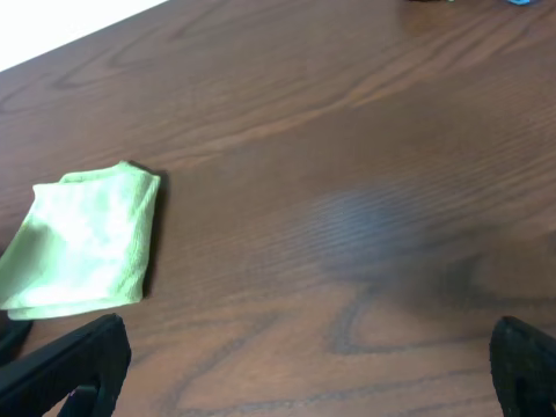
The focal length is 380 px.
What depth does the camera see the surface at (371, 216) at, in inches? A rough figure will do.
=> The camera is 12 in from the surface at (371, 216).
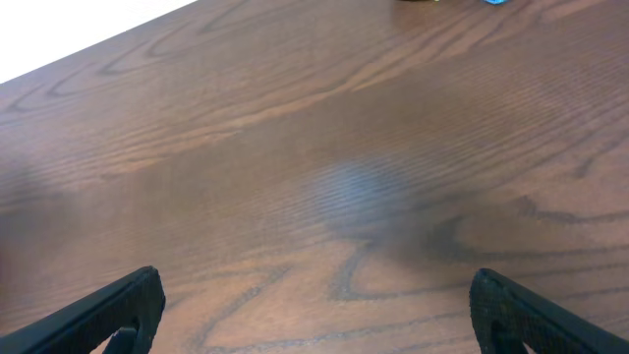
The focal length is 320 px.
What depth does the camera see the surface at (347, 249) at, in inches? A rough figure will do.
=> The camera is 11 in from the surface at (347, 249).
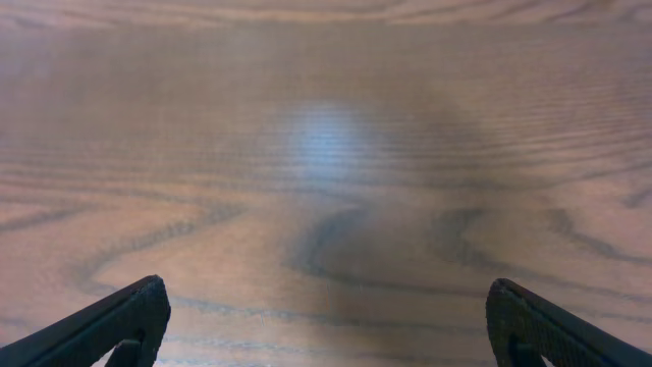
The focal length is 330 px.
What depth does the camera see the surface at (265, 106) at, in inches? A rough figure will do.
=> The camera is 10 in from the surface at (265, 106).
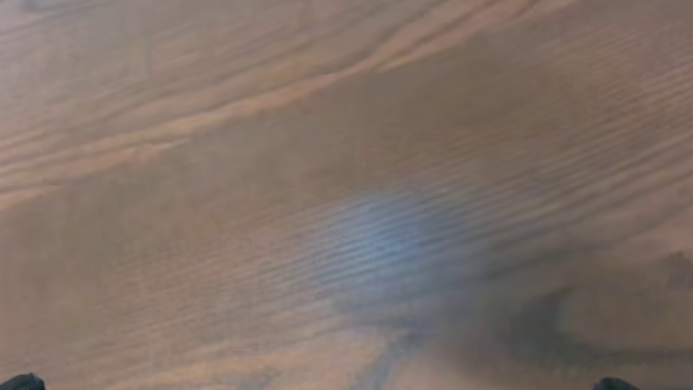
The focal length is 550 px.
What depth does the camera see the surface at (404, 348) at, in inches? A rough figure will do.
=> The camera is 11 in from the surface at (404, 348).
